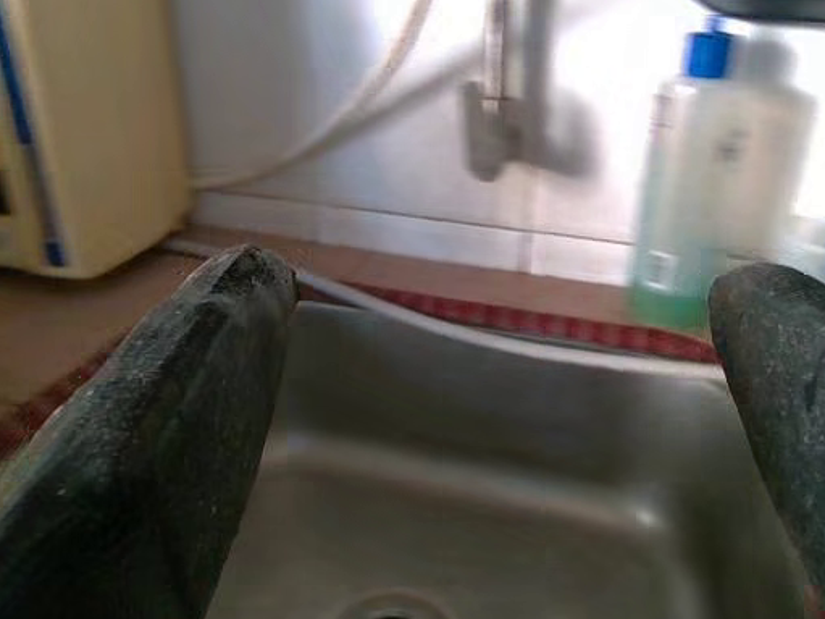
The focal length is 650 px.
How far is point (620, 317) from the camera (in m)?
0.484
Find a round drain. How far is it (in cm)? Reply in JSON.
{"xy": [394, 613], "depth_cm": 43.7}
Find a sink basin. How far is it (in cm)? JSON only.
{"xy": [451, 487], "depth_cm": 51.5}
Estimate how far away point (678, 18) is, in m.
0.454
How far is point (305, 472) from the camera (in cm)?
53.2
